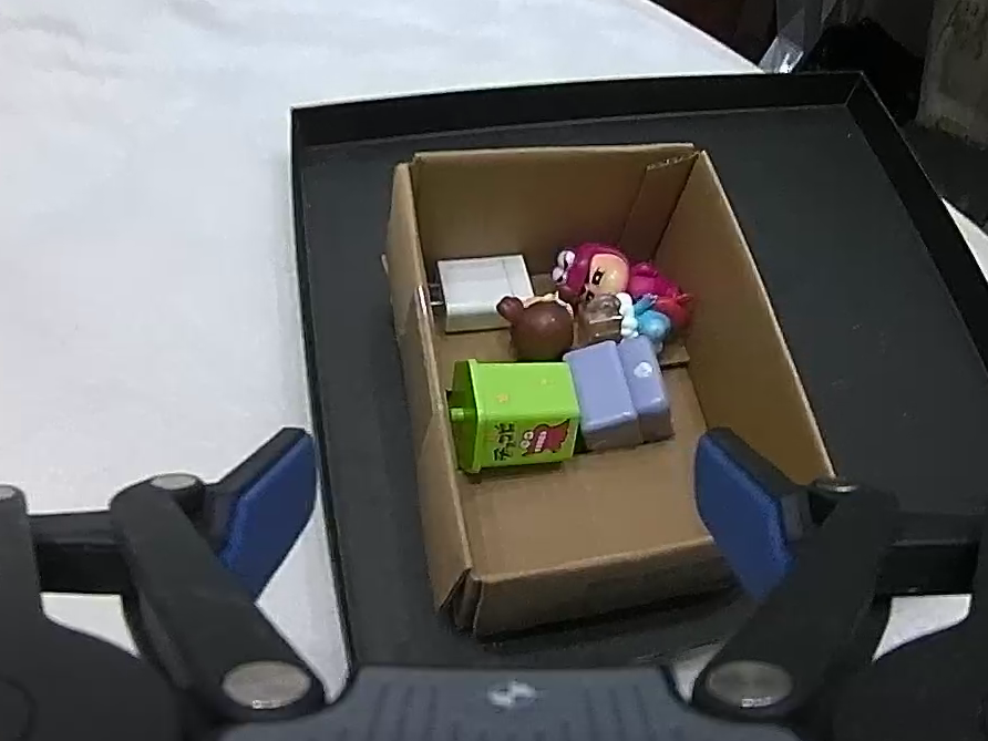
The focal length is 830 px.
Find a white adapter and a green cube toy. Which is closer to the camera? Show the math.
White adapter: pixel (480, 290), depth ≈ 41.0 cm
Green cube toy: pixel (518, 414), depth ≈ 34.7 cm
Comparison: 34.7 < 41.0
Closer to the camera: green cube toy
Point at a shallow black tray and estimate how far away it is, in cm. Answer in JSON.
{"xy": [917, 263], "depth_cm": 49.1}
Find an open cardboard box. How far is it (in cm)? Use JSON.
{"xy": [751, 307], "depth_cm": 35.4}
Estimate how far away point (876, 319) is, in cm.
45.9
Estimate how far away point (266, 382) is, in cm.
39.9
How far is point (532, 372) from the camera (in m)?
0.363
